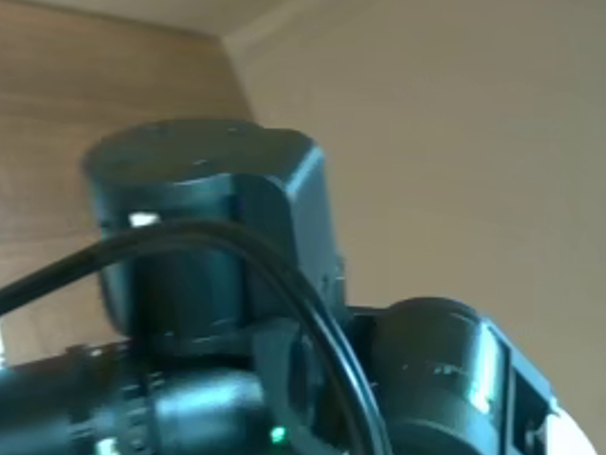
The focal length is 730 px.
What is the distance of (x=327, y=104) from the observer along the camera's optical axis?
0.979 metres

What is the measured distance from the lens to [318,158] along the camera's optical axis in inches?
8.88

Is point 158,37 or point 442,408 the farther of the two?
point 158,37

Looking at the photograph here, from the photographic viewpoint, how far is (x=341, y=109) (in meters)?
0.971

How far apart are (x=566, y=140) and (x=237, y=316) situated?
71.3 cm

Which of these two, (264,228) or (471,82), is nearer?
(264,228)

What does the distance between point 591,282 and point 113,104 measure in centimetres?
58.7

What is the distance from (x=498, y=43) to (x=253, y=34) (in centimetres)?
33.8

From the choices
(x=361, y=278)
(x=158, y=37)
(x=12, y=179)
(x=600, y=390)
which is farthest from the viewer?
(x=361, y=278)

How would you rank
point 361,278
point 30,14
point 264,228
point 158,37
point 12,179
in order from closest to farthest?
point 264,228, point 12,179, point 30,14, point 158,37, point 361,278

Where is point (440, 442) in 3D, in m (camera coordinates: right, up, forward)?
(0.040, -0.063, 0.210)

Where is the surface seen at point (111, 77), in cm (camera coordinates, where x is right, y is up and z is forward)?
(-20.4, 16.2, 82.3)

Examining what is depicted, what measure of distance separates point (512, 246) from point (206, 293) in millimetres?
729

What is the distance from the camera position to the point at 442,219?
0.928 metres

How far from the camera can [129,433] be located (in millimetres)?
240

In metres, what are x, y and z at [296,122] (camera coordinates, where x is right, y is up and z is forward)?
(-0.007, 0.142, 1.004)

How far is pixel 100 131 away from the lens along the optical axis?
0.777m

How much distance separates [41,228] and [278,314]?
1.593ft

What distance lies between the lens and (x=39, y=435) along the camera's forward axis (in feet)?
0.770

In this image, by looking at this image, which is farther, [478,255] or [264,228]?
[478,255]

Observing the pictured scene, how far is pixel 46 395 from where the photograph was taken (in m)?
0.241

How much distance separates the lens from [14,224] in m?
0.643

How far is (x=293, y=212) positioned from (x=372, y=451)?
125mm
